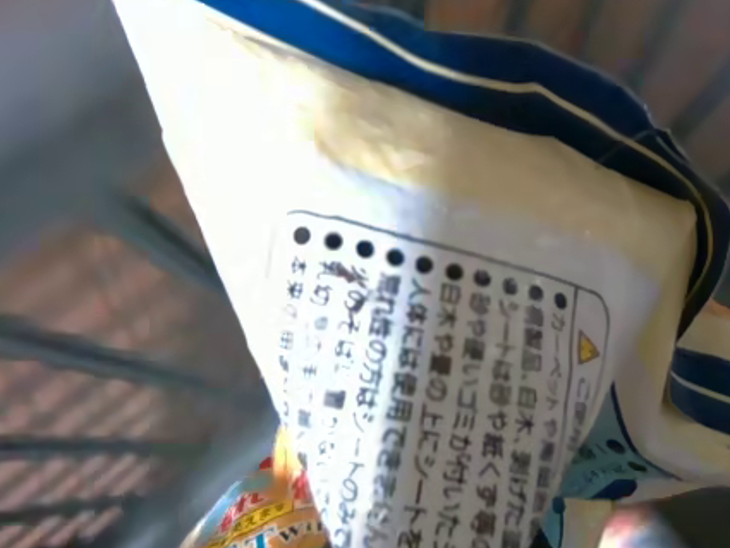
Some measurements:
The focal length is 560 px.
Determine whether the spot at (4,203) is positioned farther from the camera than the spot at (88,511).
no
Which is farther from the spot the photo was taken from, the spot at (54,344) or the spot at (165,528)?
spot at (165,528)
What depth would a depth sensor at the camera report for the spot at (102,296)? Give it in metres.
0.138
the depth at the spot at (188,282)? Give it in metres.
0.157
